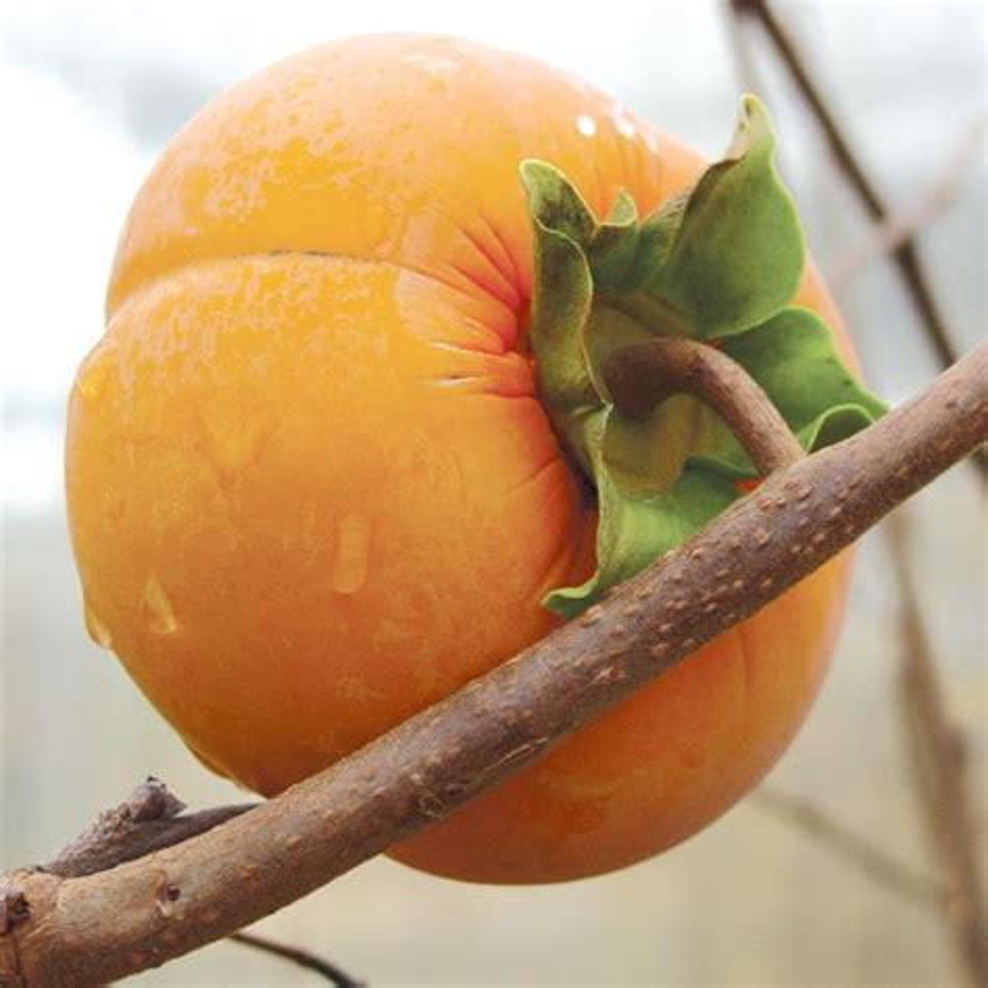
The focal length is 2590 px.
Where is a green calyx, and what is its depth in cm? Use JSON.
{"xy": [693, 297], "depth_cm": 23.5}
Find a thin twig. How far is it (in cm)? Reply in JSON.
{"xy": [136, 830], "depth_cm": 21.9}
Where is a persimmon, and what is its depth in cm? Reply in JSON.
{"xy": [392, 449], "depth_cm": 21.6}
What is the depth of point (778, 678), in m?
0.23
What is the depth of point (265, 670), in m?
0.22
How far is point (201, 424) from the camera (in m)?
0.22
